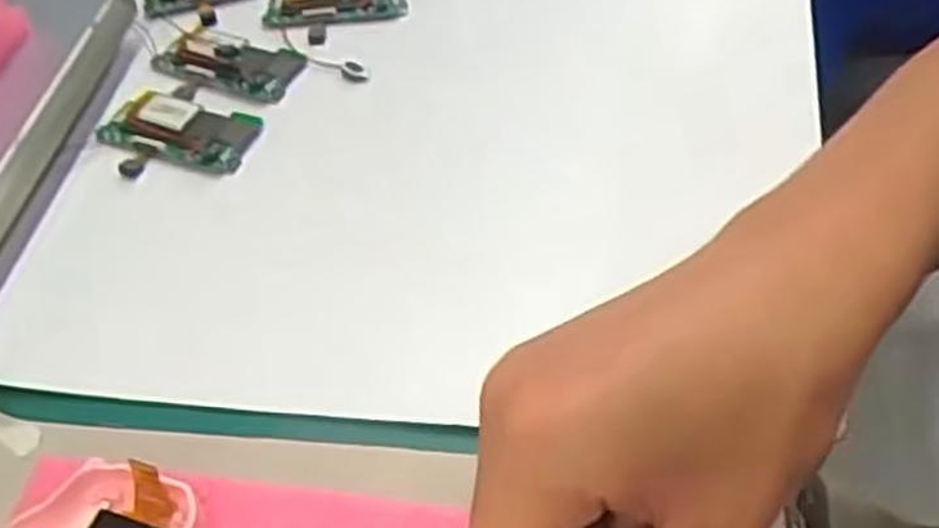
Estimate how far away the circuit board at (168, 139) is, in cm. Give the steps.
Edges: (95, 134), (262, 131)
Real size ≈ 7.7 cm
Size in the image = √((262 - 95)² + (134 - 131)²) = 167 px
Focal length ≈ 1020 px
Distance from the camera = focal length × real size / size in the image = 1020 × 7.7 / 167 = 47.0 cm
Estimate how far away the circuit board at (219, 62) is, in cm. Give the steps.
Edges: (155, 54), (289, 85)
Real size ≈ 6.7 cm
Size in the image = √((289 - 155)² + (85 - 54)²) = 138 px
Distance from the camera = focal length × real size / size in the image = 1020 × 6.7 / 138 = 49.5 cm
